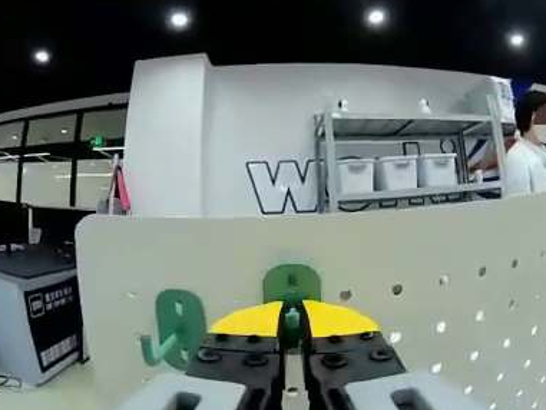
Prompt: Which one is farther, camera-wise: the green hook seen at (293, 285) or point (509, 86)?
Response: Point (509, 86)

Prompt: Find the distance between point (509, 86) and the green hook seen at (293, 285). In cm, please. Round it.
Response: Approximately 322 centimetres

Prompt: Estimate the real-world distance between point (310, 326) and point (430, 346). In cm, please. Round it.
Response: Approximately 9 centimetres

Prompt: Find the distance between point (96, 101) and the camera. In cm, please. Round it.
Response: Approximately 313 centimetres

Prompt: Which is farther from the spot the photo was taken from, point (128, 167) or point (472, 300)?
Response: Point (128, 167)

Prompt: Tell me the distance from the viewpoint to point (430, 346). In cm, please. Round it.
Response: Approximately 13 centimetres

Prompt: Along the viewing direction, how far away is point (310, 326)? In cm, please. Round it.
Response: Approximately 9 centimetres

